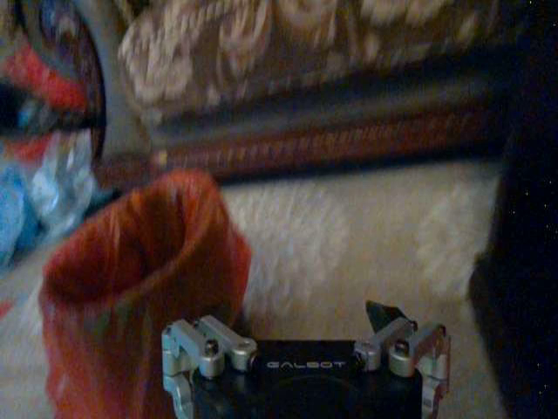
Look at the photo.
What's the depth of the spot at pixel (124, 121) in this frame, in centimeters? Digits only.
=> 90.9
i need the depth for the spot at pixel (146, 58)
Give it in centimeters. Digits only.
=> 73.6
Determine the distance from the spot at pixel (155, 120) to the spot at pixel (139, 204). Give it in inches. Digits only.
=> 16.4
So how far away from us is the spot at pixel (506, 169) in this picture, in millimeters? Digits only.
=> 394
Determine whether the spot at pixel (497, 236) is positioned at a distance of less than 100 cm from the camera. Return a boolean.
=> true
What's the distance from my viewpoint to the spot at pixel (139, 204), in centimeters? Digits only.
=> 46.2
